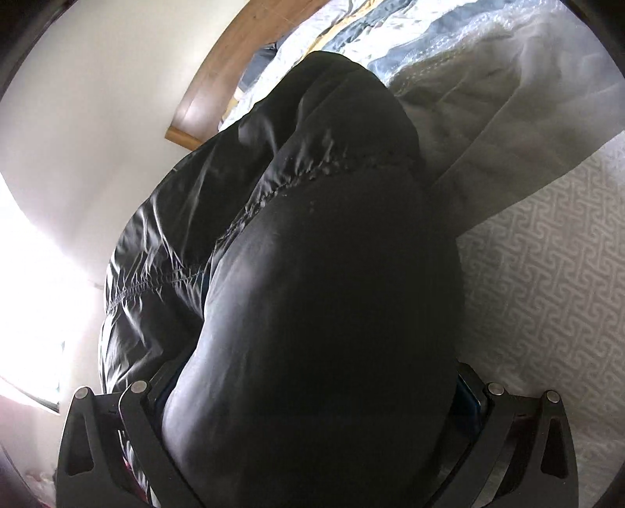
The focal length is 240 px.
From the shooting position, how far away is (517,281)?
68 mm

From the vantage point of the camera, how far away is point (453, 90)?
0.112 meters

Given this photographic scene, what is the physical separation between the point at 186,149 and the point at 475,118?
6.690 feet

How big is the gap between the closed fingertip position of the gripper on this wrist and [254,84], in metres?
1.412

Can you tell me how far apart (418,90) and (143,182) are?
2.145m

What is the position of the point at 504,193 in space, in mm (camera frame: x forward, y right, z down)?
(79, 82, -32)

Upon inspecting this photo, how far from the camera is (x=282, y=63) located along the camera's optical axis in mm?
856

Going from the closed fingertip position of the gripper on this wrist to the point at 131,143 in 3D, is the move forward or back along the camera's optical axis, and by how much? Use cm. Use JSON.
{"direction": "forward", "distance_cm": 125.1}

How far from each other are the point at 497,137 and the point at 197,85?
1798 millimetres

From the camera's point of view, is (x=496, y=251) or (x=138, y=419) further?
(x=496, y=251)

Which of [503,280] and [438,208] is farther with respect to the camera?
[438,208]

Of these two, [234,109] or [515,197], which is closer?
[515,197]

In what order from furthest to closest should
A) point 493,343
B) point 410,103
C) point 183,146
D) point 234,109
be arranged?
point 183,146 > point 234,109 > point 410,103 > point 493,343

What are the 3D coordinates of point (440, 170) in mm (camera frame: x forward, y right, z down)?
(110, 66, -51)

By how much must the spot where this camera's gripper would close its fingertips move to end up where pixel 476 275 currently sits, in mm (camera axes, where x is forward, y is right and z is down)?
(-46, 64, -32)

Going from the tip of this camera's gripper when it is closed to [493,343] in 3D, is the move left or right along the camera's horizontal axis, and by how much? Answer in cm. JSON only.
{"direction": "right", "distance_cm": 6.5}

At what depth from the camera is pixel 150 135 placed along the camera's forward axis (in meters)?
1.374

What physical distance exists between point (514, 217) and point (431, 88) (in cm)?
12.6

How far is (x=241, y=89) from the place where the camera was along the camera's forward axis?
1.135m

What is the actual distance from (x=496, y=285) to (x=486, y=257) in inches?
0.50

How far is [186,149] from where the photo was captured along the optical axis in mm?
1551

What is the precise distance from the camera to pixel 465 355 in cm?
7.7

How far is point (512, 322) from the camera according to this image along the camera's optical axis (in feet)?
0.216

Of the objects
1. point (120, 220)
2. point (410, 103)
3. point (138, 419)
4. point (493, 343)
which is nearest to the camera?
point (138, 419)

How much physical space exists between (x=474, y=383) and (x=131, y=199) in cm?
210.8

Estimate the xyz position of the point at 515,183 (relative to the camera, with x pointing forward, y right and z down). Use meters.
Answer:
(0.075, 0.087, -0.037)

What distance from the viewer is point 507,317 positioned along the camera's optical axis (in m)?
0.068
